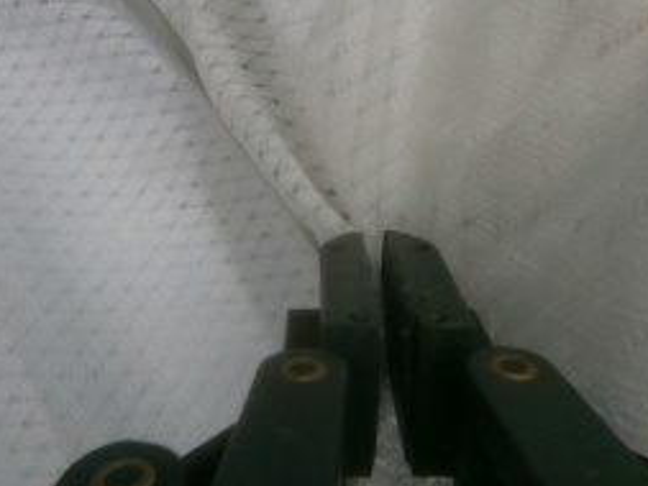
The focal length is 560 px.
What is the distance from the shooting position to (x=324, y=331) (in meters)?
0.08

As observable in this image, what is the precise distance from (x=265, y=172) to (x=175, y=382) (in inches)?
2.10

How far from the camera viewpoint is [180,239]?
14.1 centimetres

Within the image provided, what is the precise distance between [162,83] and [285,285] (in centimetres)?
6.5

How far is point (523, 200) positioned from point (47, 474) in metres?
0.12

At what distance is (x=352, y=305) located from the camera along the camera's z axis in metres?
0.08

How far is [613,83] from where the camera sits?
0.14m

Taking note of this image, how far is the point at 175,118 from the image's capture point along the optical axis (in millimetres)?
149

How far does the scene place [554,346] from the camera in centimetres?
12.5

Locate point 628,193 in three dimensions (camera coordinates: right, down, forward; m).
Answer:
(0.071, -0.012, 0.129)

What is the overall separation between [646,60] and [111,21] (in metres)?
0.14

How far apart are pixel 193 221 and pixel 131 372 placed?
0.131ft

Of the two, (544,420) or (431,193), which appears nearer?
(544,420)

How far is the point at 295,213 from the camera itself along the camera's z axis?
131mm

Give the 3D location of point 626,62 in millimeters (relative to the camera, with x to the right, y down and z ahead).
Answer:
(78, -47, 143)

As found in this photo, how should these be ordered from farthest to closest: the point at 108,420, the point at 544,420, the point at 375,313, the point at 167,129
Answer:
1. the point at 167,129
2. the point at 108,420
3. the point at 375,313
4. the point at 544,420

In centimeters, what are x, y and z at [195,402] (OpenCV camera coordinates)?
(-3.0, 3.7, 12.9)

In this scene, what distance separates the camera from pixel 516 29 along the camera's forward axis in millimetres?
150

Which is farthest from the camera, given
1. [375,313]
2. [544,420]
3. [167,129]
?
[167,129]

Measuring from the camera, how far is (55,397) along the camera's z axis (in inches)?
4.73

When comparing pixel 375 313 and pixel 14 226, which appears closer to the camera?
pixel 375 313

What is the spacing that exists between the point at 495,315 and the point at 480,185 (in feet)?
0.11
